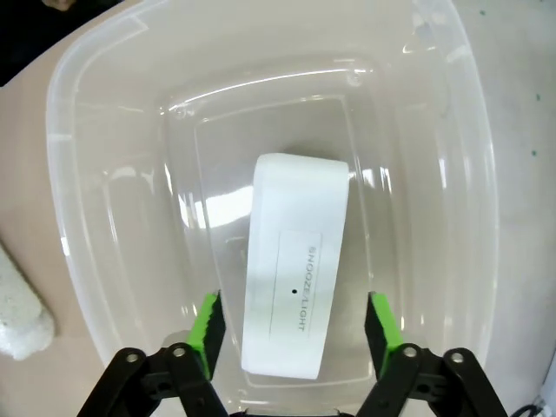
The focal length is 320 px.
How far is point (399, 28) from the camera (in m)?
0.13
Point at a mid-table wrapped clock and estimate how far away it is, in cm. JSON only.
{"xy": [295, 261], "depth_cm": 15.6}
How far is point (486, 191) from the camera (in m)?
0.11
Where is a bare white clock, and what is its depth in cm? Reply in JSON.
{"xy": [296, 278], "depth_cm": 15.8}
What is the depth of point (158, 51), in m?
0.15
